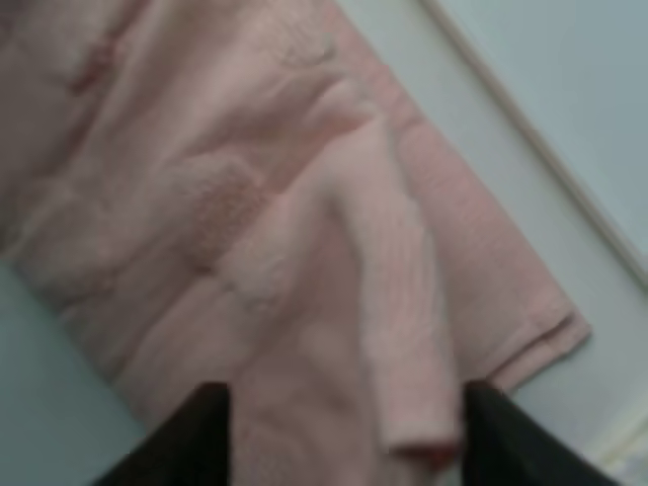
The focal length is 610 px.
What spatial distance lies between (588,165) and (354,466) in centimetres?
12.5

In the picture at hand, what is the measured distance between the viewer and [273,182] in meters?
0.199

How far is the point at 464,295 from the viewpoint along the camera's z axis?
0.657 ft

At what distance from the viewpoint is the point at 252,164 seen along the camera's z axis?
0.647 ft

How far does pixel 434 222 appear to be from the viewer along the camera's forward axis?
20.1 centimetres

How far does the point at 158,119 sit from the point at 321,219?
61 millimetres

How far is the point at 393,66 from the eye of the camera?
8.04 inches

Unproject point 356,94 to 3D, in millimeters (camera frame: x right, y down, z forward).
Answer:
(12, -50, 202)

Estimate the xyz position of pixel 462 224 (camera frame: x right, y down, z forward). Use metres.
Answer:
(0.047, -0.008, 0.202)

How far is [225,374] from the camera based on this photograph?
0.191m

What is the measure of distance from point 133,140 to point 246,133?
36 millimetres

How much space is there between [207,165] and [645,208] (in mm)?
146

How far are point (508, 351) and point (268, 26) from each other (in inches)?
5.18

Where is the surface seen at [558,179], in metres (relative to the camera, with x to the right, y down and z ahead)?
(0.079, -0.023, 0.206)

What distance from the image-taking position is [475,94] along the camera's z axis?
20.6 centimetres

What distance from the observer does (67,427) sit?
183 millimetres

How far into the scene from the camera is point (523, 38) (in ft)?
0.686
